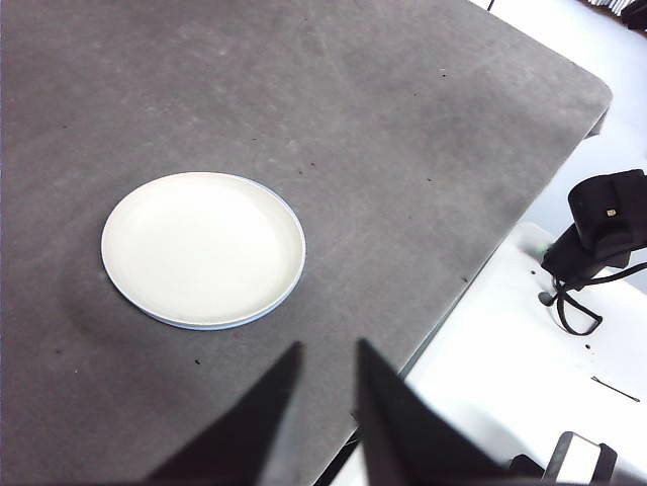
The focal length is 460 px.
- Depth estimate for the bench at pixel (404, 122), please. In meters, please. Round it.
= 0.71
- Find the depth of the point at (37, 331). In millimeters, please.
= 425
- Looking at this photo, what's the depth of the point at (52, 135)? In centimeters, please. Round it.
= 56
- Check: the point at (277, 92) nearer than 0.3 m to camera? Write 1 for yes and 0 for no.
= 0
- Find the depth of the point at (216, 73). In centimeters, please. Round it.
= 69
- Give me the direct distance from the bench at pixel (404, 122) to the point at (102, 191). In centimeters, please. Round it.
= 44
